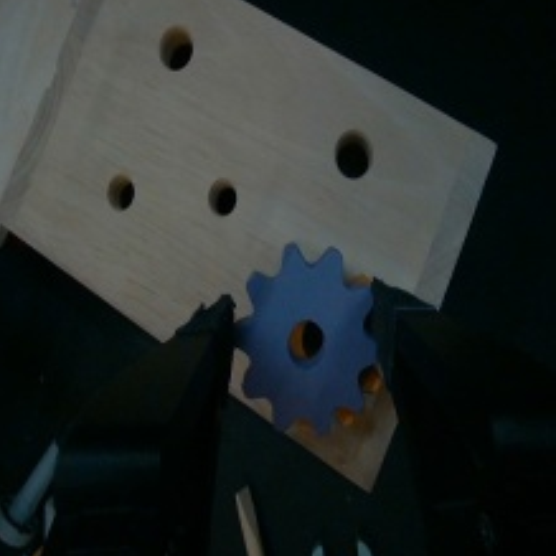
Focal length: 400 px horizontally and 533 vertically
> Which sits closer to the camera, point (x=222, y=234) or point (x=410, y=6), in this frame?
point (x=222, y=234)
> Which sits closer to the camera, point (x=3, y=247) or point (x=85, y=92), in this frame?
point (x=85, y=92)
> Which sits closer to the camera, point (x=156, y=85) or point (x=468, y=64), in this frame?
point (x=156, y=85)
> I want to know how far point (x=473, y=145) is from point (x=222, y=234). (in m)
0.114 meters
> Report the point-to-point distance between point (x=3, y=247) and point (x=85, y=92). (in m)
0.203 meters
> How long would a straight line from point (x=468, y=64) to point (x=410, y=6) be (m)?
0.055 meters
